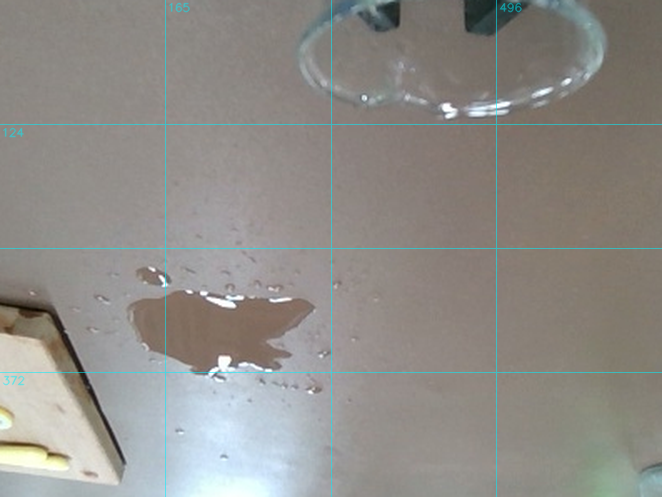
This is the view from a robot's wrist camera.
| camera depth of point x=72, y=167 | 26.1 cm |
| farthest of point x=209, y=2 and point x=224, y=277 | point x=224, y=277 |
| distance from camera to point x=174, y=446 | 56.7 cm |
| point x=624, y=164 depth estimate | 22.3 cm |
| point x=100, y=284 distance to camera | 33.8 cm |
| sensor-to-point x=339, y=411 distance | 46.1 cm |
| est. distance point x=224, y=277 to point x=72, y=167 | 9.0 cm |
